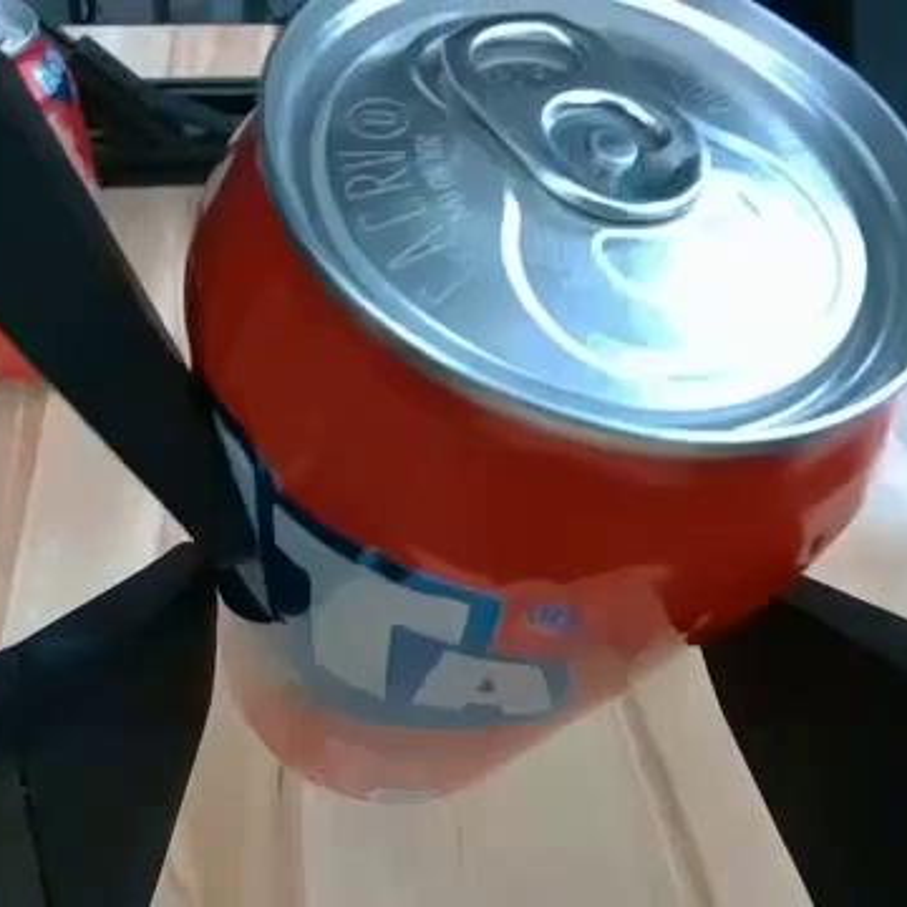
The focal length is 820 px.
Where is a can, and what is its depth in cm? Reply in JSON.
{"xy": [570, 260], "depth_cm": 6.3}
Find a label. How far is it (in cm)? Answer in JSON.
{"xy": [386, 643], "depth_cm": 7.8}
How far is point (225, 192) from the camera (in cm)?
7.0
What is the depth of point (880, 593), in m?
0.269
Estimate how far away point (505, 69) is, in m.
0.070
